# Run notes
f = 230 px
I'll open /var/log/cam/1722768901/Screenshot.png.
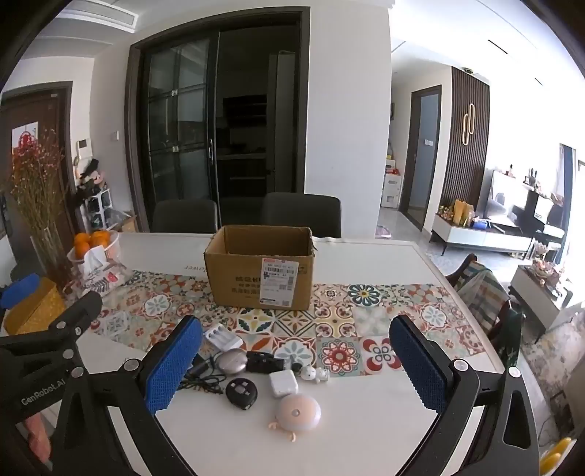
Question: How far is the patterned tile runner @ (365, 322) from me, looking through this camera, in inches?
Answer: 19.7 in or so.

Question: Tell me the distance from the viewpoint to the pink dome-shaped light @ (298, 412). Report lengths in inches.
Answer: The pink dome-shaped light @ (298, 412) sits about 11.2 in away.

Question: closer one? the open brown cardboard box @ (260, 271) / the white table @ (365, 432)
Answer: The white table is the nearer one.

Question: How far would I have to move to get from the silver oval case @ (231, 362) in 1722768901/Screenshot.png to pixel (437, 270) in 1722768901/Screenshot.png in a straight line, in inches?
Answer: They're about 28.3 in apart.

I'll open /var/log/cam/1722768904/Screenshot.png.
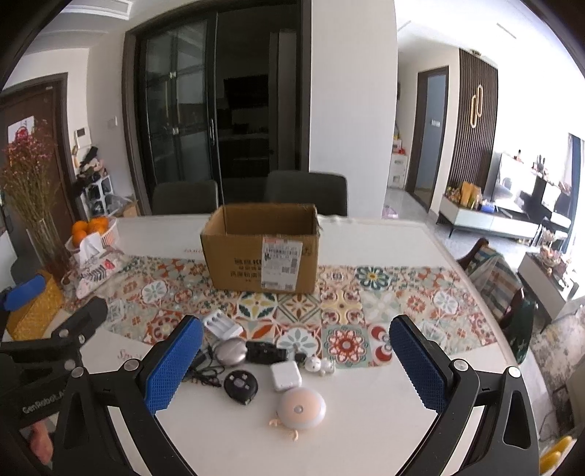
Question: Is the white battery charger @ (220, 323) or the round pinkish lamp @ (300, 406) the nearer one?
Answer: Looks like the round pinkish lamp.

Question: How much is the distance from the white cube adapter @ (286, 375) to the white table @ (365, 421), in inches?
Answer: roughly 5.9 in

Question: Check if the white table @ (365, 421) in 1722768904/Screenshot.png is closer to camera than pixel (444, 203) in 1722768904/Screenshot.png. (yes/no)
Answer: Yes.

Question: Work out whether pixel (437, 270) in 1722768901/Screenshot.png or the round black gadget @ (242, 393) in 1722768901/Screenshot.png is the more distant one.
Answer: I think pixel (437, 270) in 1722768901/Screenshot.png.

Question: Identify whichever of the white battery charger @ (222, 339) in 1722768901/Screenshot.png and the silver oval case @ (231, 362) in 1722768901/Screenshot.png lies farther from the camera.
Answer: That's the white battery charger.

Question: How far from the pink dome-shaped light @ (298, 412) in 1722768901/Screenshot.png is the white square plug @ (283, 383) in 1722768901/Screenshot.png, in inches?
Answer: It's about 2.5 in.

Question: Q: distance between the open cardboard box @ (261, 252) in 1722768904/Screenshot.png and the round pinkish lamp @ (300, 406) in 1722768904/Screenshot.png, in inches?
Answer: About 11.3 in.

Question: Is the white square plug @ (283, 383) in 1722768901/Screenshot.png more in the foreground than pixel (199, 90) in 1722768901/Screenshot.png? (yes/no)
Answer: Yes.

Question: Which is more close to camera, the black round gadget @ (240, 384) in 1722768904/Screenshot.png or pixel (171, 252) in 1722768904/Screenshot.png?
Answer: The black round gadget @ (240, 384) in 1722768904/Screenshot.png is nearer.

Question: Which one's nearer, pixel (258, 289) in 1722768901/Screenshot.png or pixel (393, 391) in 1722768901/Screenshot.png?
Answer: Going with pixel (393, 391) in 1722768901/Screenshot.png.

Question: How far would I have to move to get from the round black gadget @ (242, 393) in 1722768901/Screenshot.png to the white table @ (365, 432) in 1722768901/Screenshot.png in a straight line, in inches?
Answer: ~8.7 in

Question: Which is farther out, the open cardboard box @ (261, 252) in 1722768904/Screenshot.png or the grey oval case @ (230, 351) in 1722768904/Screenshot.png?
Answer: The open cardboard box is further away.

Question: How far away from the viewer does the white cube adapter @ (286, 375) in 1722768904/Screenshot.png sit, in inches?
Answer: That's 12.4 in.

